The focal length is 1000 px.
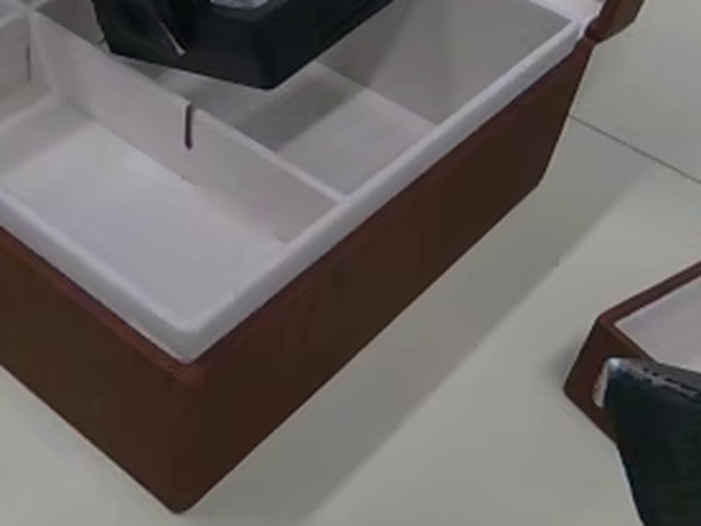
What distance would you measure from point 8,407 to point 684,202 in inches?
8.82

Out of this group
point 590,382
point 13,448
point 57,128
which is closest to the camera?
point 13,448

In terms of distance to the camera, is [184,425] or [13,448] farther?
[13,448]

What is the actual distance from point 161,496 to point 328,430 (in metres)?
0.048

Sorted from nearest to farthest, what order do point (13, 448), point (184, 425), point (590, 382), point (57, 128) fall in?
point (184, 425) < point (13, 448) < point (590, 382) < point (57, 128)

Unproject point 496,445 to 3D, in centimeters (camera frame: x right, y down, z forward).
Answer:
(3.6, 4.6, 25.8)

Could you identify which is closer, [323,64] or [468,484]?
[468,484]

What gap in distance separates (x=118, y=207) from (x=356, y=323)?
0.259 feet

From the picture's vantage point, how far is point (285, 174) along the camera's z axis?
268 mm

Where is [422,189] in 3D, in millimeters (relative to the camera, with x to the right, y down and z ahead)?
(16, -17, 242)

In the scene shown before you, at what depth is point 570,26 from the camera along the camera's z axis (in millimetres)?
287

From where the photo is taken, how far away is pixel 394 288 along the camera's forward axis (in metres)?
0.263

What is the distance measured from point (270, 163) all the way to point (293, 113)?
53 millimetres

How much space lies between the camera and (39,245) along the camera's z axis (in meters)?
0.205

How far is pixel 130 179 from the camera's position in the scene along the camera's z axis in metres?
0.289

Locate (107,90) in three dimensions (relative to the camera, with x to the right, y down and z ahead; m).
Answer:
(-0.074, -0.052, 0.295)

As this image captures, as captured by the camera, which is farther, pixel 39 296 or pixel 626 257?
pixel 626 257

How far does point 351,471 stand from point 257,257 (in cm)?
6.5

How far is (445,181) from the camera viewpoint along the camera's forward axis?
25.0cm

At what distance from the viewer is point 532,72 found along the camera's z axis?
271 mm

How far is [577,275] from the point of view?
0.307 meters

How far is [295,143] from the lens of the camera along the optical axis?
30.8 cm

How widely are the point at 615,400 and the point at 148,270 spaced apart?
18.2 centimetres
